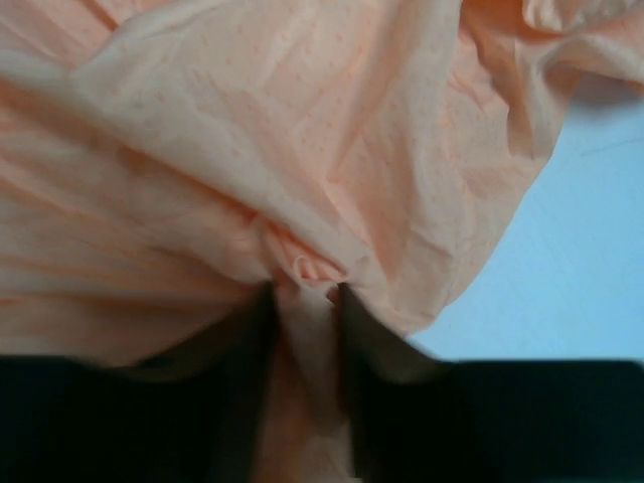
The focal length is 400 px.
Estimate how far from the lens point (186,96) is. Report lengths in inches. Leave out the unit.
5.1

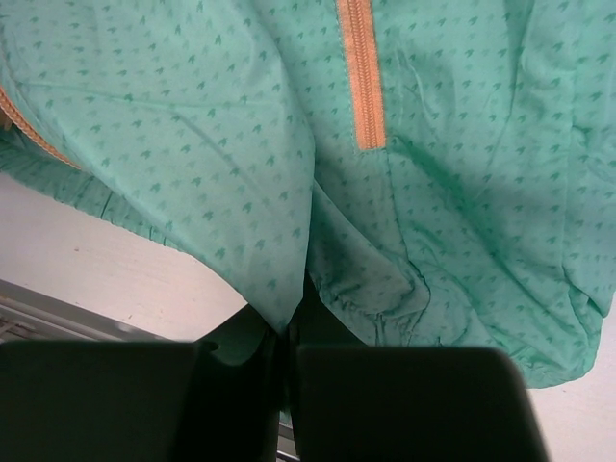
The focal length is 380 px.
Estimate how far from the lens point (217,232) is. Report lengths in inches. Leave out the unit.
4.4

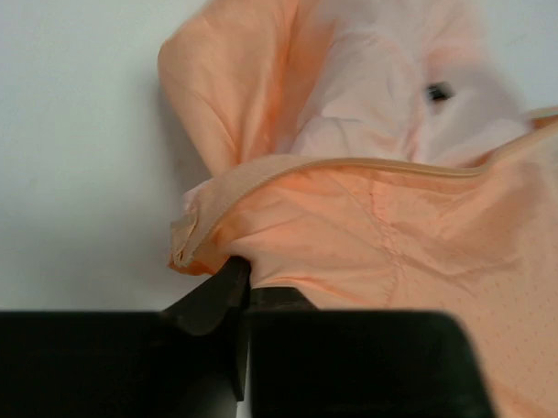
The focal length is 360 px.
Estimate how far from the lens point (471,268) is. Report lengths in inches. Leave out the unit.
12.2

